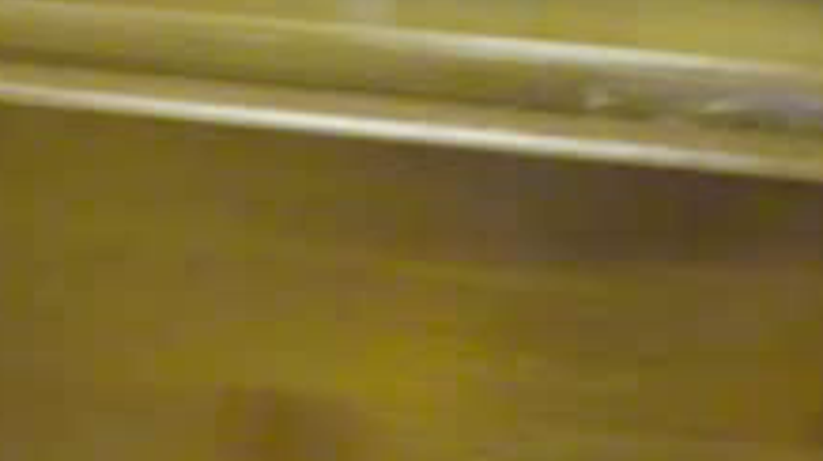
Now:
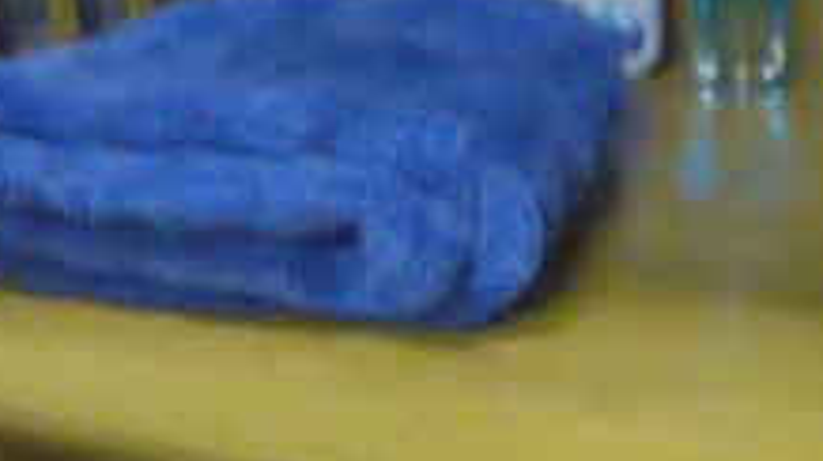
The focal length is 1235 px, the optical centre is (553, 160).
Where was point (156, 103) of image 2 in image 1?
out of view
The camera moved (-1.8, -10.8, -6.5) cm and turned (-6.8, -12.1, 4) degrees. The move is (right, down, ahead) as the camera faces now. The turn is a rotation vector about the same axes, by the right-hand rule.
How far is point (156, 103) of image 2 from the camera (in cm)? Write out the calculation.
Match in image 1: out of view, so can't triangulate
Estimated depth ≈ 28.7 cm
